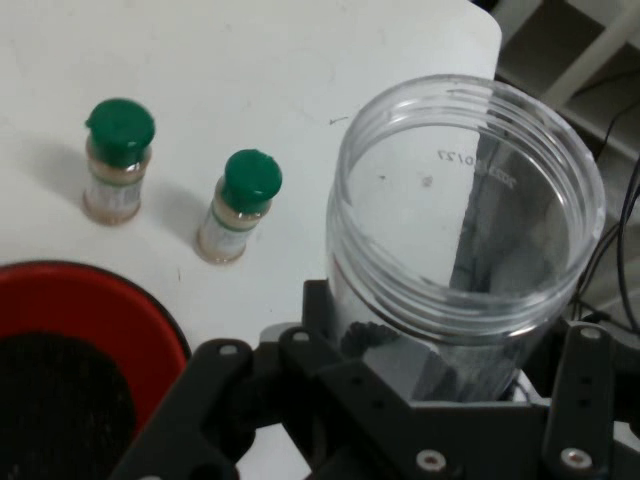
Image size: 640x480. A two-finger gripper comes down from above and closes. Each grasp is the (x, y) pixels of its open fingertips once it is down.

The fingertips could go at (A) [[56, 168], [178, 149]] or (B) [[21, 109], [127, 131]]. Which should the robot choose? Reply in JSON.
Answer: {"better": "A", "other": "finger_hits_object"}

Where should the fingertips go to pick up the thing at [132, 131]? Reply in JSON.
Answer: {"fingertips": [[64, 142], [168, 159]]}

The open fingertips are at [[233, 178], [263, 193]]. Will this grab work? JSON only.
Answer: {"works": false, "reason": "too_narrow"}

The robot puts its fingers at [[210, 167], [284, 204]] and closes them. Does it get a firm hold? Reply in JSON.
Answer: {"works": true}

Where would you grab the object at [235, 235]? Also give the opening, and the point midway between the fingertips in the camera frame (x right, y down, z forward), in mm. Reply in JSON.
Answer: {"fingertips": [[201, 176], [283, 217]], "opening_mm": 58, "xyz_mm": [-50, -27, 392]}

